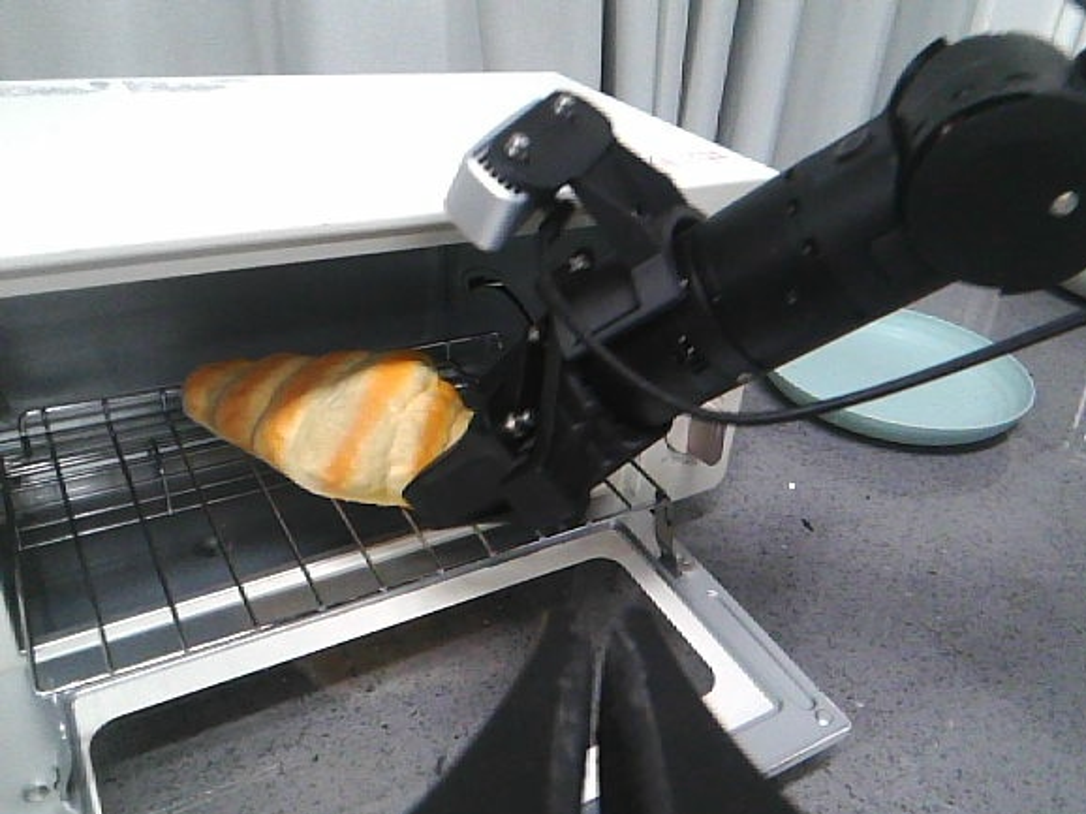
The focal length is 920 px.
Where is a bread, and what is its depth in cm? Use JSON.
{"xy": [329, 425], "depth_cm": 35.9}
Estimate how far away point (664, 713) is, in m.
0.085
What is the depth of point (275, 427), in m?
0.366
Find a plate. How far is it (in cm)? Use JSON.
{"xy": [915, 408], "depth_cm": 65.1}
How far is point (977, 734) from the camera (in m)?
0.408
